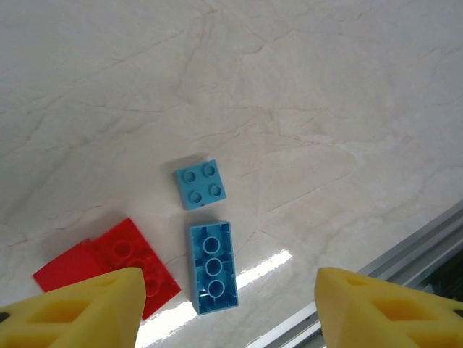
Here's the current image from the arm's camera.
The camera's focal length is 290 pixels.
Operator: Can u tell how long the blue brick near (x=213, y=275) is
Robot: roughly 6.3 centimeters
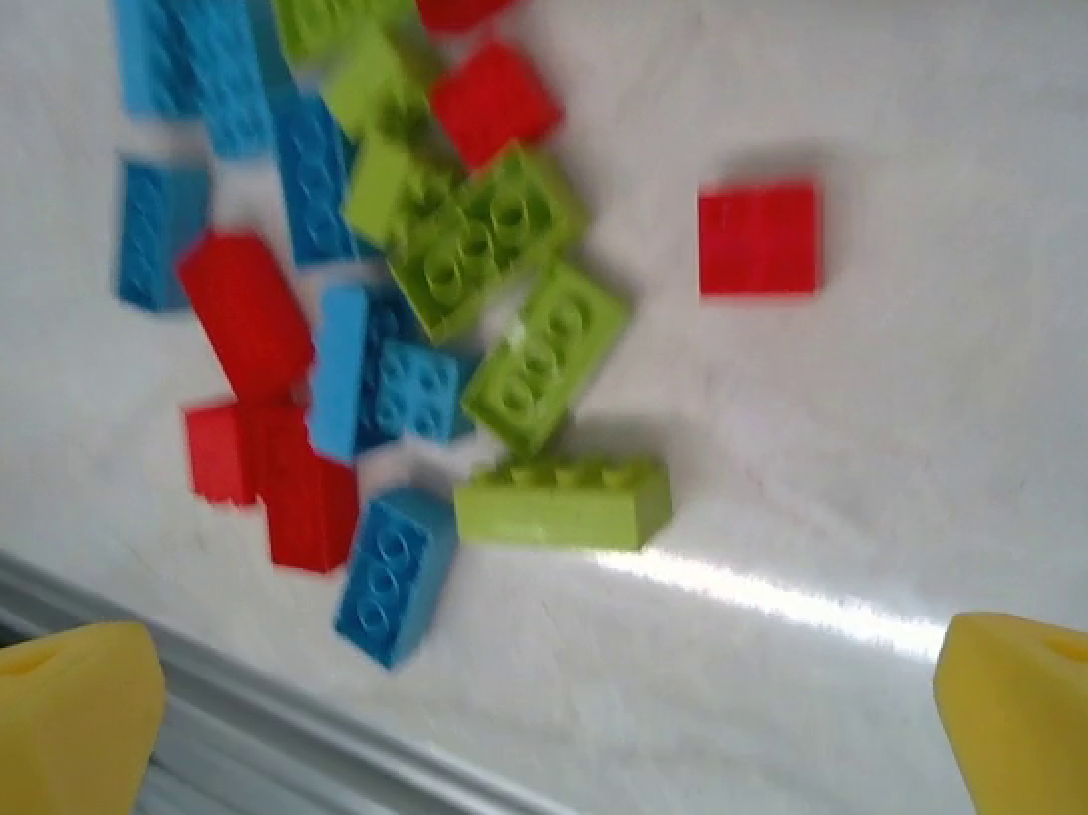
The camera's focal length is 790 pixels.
Operator: Can u tell how long the lime green brick near (x=588, y=505) is
Robot: roughly 7.0 centimeters
